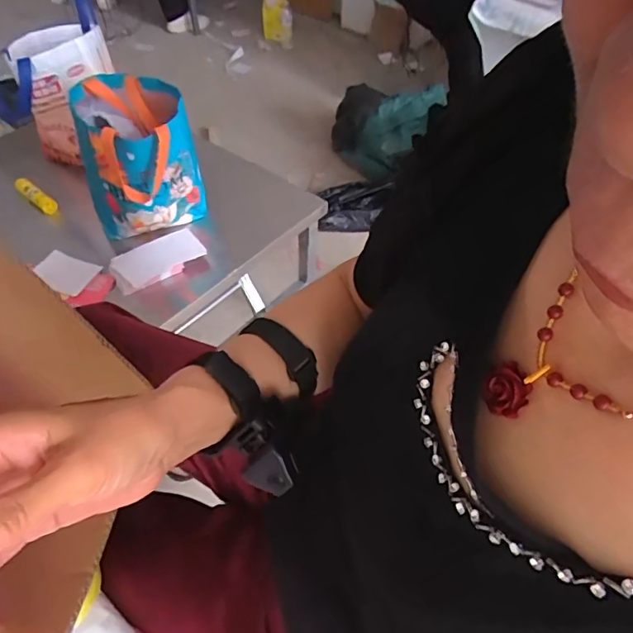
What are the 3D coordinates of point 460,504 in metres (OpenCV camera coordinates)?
(0.065, 0.085, 0.227)

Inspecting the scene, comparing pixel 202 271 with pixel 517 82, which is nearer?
pixel 517 82

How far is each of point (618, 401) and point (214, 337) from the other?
1335 millimetres

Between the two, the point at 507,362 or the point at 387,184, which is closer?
the point at 507,362

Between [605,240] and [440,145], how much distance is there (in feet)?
0.770

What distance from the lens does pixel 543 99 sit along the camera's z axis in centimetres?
25.6

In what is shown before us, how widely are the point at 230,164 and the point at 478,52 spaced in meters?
1.098

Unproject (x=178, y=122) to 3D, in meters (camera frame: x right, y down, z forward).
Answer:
(-0.247, -0.349, 0.903)

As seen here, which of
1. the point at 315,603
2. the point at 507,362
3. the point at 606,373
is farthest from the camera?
the point at 315,603

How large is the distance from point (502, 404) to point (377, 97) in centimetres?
185.4

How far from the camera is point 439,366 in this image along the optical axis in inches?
10.13

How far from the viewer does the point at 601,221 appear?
0.083 m

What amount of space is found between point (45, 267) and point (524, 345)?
36.23 inches

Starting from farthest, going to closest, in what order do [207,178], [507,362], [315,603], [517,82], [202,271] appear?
[207,178] > [202,271] > [315,603] > [517,82] > [507,362]

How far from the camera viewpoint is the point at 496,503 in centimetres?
21.0

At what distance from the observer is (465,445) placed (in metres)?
0.227

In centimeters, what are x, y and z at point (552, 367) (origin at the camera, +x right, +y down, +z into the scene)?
(9.4, 2.0, 20.0)

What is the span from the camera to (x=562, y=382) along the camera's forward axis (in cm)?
19.5

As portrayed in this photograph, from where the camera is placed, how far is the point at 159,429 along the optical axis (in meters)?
0.289

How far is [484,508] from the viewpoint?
0.708 ft

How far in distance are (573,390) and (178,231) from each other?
911 millimetres

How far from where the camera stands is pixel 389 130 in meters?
1.889

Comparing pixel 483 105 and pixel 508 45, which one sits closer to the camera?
pixel 483 105
